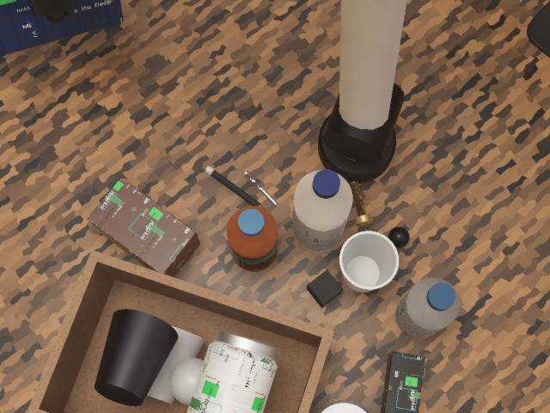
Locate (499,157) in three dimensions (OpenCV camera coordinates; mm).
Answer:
(306, -66, 1164)

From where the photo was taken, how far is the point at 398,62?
1.201 meters

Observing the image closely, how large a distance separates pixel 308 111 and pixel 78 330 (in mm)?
427

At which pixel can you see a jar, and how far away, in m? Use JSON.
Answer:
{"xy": [235, 375], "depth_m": 0.924}

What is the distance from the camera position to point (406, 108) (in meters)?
1.182

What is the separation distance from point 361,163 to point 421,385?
293 millimetres

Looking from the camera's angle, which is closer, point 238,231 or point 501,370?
point 238,231

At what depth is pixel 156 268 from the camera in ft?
3.472

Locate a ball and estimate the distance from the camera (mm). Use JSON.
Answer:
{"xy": [399, 237], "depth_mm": 1107}

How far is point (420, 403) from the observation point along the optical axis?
42.49 inches

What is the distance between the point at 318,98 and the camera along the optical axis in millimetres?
1187

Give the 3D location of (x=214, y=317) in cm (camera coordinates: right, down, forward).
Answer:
(-7.8, 14.4, 110.5)

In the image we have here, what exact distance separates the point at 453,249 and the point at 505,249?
69mm

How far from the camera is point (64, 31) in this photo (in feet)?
3.649

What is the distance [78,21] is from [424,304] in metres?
0.566

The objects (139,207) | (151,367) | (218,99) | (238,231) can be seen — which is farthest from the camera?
(218,99)

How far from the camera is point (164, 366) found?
1019 mm

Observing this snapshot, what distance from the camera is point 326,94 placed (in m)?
1.188

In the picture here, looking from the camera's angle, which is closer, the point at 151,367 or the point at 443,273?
the point at 151,367
